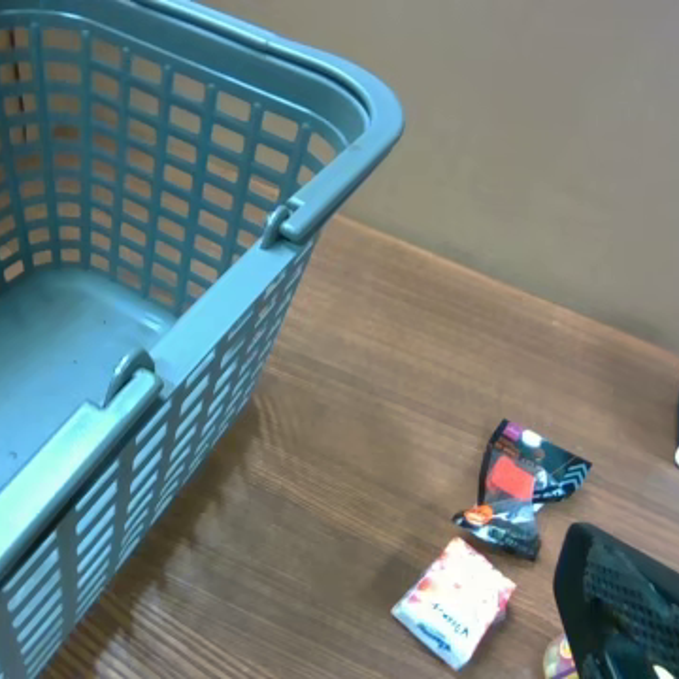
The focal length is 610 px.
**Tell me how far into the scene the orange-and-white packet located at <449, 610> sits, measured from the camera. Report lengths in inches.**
15.9 inches

